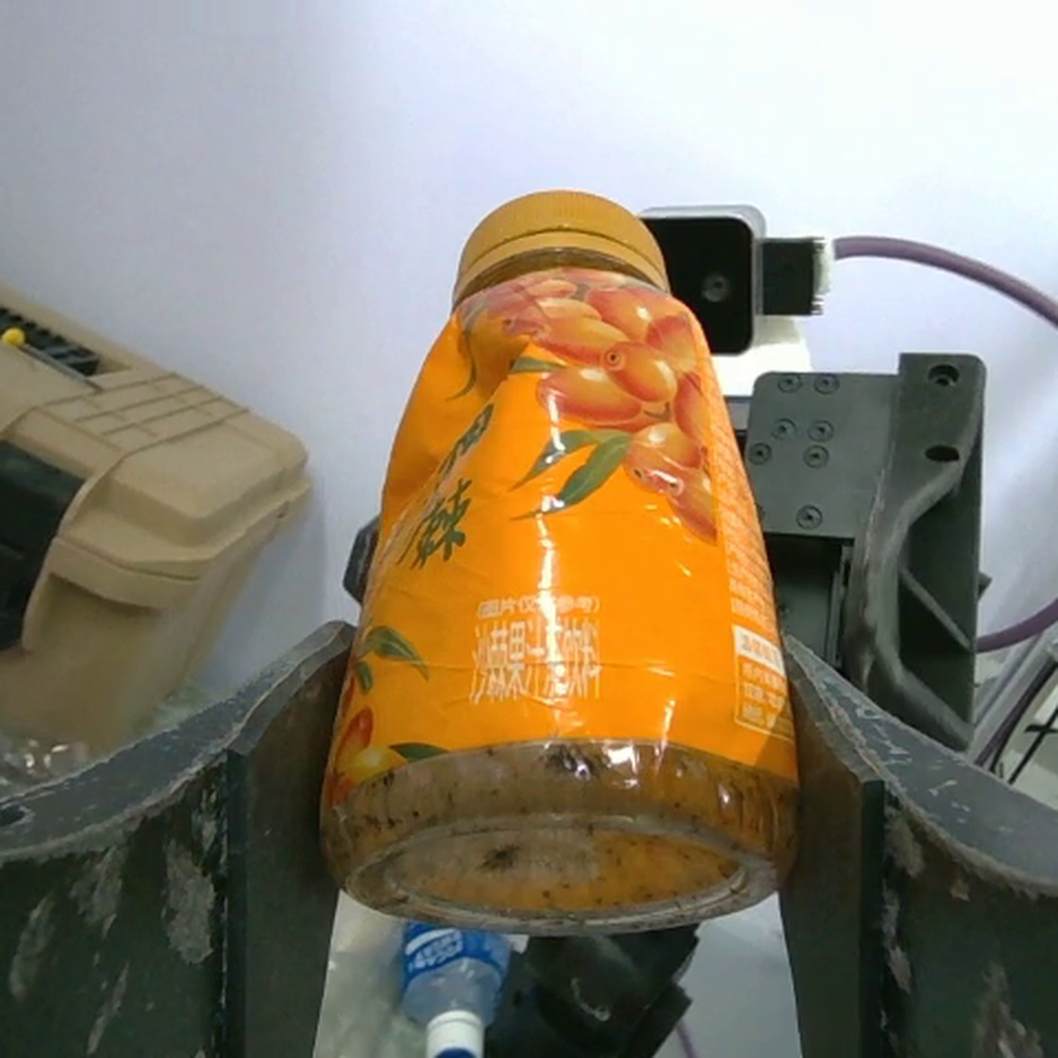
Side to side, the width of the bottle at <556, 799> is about 5.2 centimetres.
